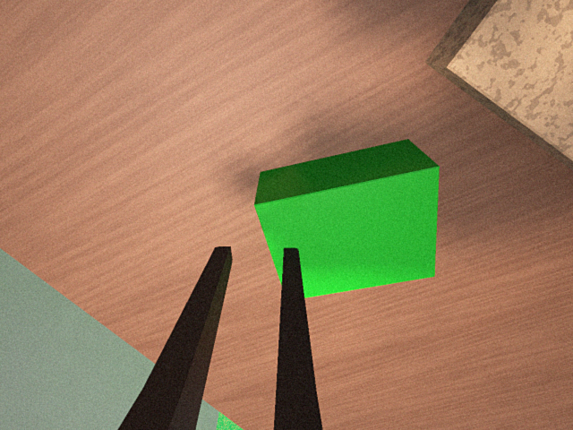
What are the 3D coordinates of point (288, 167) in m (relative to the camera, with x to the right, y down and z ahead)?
(0.001, -0.021, 0.134)

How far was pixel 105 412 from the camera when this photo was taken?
48.8cm

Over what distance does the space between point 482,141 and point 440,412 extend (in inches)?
9.88

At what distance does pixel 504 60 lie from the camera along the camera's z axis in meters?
0.096

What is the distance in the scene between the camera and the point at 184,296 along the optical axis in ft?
0.600

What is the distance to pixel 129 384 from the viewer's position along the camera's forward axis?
21.44 inches

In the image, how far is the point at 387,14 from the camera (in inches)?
4.17

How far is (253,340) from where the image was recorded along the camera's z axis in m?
0.206

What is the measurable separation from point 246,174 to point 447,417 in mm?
290

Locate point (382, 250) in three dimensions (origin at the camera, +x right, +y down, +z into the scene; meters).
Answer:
(0.040, 0.015, 0.123)

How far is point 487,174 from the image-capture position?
0.139 metres

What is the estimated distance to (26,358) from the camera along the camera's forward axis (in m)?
0.423

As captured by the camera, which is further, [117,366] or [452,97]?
[117,366]

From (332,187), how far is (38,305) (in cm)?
56.6

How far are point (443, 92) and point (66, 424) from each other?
61.8 centimetres

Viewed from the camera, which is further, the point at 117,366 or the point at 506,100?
the point at 117,366

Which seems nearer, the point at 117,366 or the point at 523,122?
the point at 523,122
